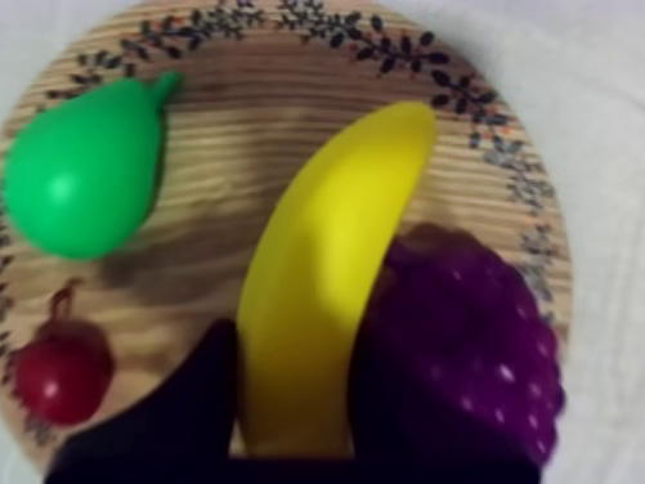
What is the direct line distance between point [408, 40] and the wooden board at [225, 115]?
Options: 8.6 cm | 14.1 cm | 3.2 cm | 5.2 cm

8.6 cm

Point [604, 276] is how far from the camera?
Options: 22.2 cm | 43.7 cm

22.2 cm

Distance from camera to the wooden board at [225, 115]: does it exceed 30 cm?
Options: Yes | No

No

How far is point [452, 23] from me, looking through this camera?
Options: 14.0 cm | 21.0 cm

21.0 cm

Depth estimate for point [537, 35], please.
Options: 35.4 cm | 12.3 cm | 20.9 cm

20.9 cm

How far into the scene is point [408, 40], counting from the camera?
Options: 38.2 cm | 19.8 cm

19.8 cm

how far apart point [537, 35] and point [408, 231]
Options: 8.1 cm | 11.5 cm

11.5 cm

Please estimate how far point [452, 23] lies from point [604, 276].
Options: 14.3 cm | 123.5 cm | 60.2 cm | 29.4 cm

14.3 cm

